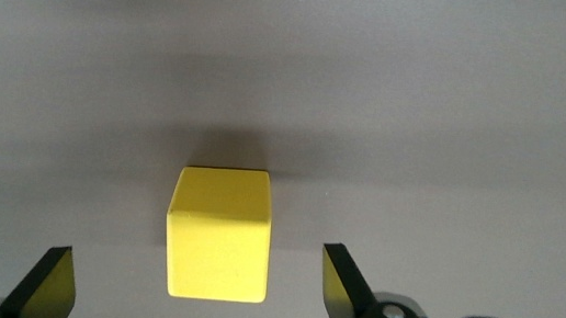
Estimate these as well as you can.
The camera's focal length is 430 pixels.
> need width of the small bright yellow block
48 mm
> Camera-to-small bright yellow block range?
198 mm
